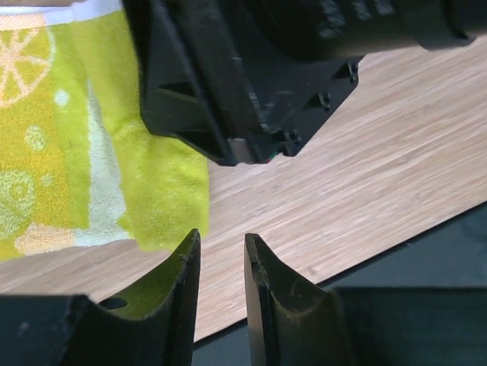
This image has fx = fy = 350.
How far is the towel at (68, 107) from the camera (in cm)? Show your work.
Real size ≈ 13.6 cm
Edge pixels: (60, 8), (81, 245)
Size in the image = √((81 - 60)² + (245 - 8)²) = 238 px
Depth = focal length × real size / size in the image = 350 × 13.6 / 238 = 20.0 cm
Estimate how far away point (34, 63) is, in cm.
18.7
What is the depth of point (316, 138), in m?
0.232
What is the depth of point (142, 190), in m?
0.203
